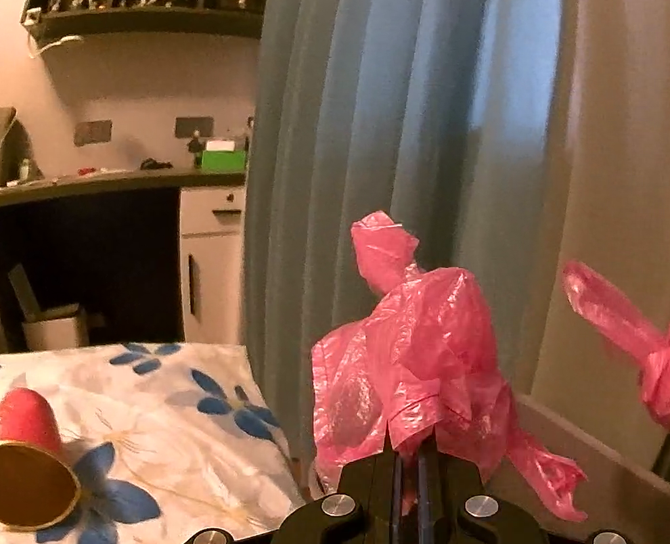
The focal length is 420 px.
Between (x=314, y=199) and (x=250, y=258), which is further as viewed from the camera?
(x=250, y=258)

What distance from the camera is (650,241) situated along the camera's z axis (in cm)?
29.8

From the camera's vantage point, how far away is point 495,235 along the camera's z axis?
0.520 meters

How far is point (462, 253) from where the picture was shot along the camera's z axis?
59.7cm

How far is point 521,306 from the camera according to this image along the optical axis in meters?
0.494

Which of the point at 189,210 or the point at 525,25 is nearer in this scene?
the point at 525,25

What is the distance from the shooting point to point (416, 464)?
0.303 ft

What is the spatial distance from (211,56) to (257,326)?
121.8 cm

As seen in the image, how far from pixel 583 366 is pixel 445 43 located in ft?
1.555

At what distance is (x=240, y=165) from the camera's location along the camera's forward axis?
151.7cm

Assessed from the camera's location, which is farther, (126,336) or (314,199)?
(126,336)

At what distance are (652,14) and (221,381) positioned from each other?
584mm

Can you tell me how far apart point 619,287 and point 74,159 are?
1.853 meters

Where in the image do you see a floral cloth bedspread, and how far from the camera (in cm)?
[165,434], 28.6 cm

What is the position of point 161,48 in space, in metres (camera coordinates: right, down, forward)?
(-0.781, -0.967, 1.473)

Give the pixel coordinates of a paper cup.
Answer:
(19, 469)

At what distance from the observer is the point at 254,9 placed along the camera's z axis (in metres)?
1.411

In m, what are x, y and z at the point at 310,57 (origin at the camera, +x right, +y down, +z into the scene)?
(-0.073, -0.486, 0.848)

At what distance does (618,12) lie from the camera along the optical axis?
0.977ft
